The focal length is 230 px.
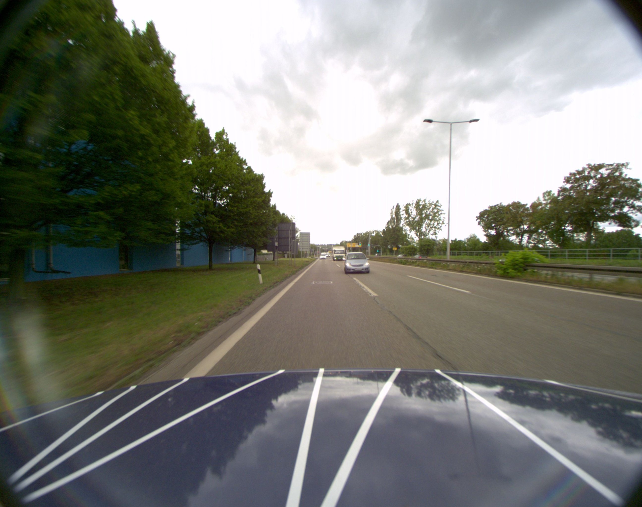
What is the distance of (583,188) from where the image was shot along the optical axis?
91.3 feet

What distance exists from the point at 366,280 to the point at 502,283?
6321mm

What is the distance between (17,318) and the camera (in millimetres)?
5900

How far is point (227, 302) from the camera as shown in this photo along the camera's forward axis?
753cm

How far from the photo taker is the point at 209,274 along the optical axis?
54.1 feet

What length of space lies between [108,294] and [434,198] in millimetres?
82593

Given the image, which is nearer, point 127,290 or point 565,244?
point 127,290

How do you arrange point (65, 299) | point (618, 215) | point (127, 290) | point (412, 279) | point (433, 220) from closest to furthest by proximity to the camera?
point (65, 299) < point (127, 290) < point (412, 279) < point (618, 215) < point (433, 220)

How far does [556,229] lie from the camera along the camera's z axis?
3157 cm

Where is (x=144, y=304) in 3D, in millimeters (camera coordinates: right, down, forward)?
(-5829, 1582, 7404)

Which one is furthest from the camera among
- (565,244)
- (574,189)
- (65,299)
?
(565,244)

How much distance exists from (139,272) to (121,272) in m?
1.59

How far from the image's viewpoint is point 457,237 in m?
64.5

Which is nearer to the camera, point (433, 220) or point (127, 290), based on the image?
point (127, 290)

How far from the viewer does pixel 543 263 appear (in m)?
10.3

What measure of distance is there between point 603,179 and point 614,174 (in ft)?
11.2

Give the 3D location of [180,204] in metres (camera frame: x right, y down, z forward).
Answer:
(-5.10, -1.84, 8.09)

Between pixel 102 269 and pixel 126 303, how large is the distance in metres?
11.8

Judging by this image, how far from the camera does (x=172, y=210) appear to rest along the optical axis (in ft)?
25.7

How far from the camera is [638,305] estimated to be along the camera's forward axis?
6017mm

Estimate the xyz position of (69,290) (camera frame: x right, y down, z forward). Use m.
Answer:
(-11.12, 1.50, 9.93)

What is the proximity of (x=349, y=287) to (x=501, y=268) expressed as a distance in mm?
8036
